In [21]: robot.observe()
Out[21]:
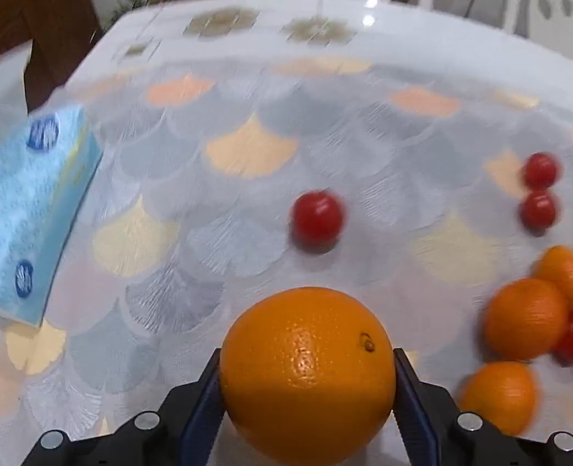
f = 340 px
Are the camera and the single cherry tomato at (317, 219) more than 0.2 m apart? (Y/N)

N.

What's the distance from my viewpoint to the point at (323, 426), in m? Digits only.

0.076

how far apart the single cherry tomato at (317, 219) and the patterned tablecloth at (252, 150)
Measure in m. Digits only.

0.076

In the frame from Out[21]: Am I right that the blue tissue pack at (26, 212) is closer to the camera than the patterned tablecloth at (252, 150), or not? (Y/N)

Y.

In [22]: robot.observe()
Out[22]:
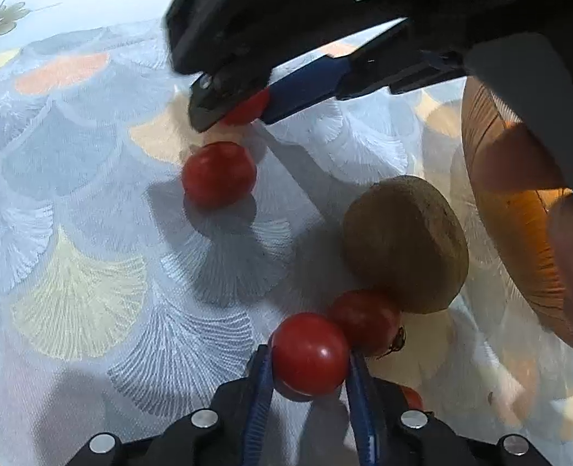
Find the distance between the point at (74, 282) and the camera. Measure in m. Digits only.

0.109

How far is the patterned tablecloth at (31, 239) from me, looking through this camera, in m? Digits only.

0.108

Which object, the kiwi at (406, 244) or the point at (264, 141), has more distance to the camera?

point at (264, 141)

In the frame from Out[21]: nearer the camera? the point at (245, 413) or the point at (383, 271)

point at (245, 413)

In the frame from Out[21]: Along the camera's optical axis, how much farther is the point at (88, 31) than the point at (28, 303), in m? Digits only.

1.070

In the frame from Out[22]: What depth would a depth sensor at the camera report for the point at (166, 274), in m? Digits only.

0.123

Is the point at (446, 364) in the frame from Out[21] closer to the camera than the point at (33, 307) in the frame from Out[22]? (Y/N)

N.

